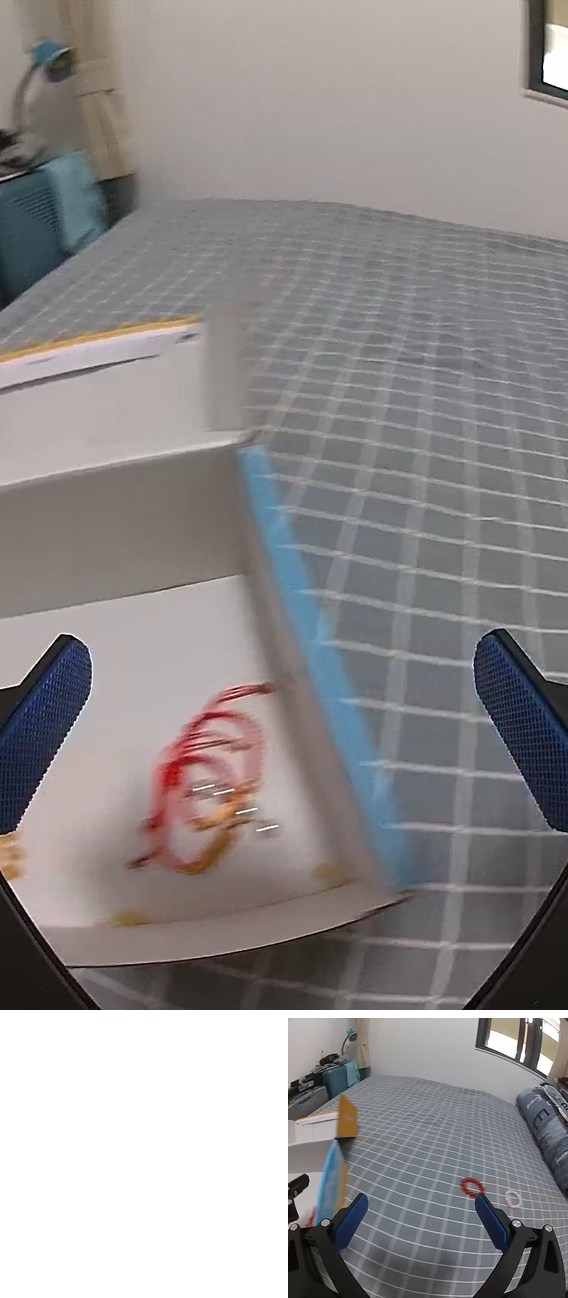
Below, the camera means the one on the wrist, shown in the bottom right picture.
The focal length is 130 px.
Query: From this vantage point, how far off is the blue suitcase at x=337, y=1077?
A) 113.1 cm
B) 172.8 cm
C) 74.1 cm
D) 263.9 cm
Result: C
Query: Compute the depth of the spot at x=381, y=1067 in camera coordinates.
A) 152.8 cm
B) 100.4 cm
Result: B
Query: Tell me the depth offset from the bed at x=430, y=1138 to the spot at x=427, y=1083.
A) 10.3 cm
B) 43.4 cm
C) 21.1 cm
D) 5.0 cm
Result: B
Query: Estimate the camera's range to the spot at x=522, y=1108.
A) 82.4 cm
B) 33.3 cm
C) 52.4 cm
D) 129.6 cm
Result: A
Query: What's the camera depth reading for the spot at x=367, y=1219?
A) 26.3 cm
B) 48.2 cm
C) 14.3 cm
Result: A
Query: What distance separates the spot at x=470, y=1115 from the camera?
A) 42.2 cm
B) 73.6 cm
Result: B
